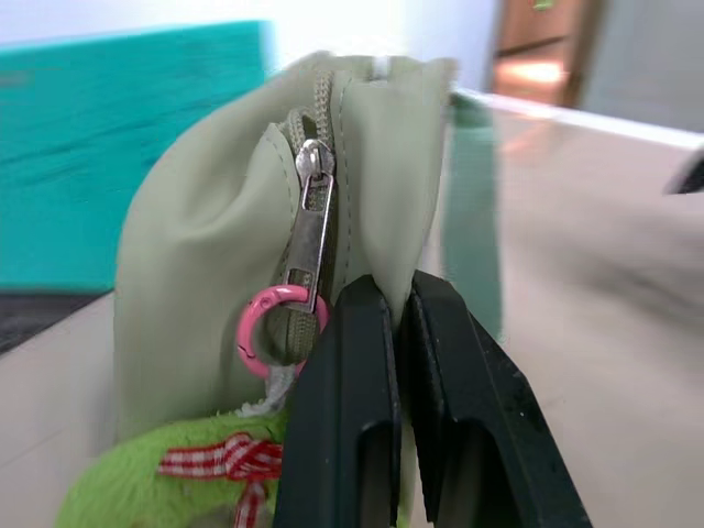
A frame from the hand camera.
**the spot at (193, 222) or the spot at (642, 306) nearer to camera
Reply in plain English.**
The spot at (193, 222) is the nearer one.

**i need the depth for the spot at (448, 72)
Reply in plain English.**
Around 10.1cm.

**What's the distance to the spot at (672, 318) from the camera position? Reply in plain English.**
Approximately 26.5cm.

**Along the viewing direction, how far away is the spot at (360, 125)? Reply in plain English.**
Roughly 9.5cm.

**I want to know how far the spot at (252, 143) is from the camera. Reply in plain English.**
About 11.1cm.

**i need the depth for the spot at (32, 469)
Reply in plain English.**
The spot at (32, 469) sits about 18.8cm away.

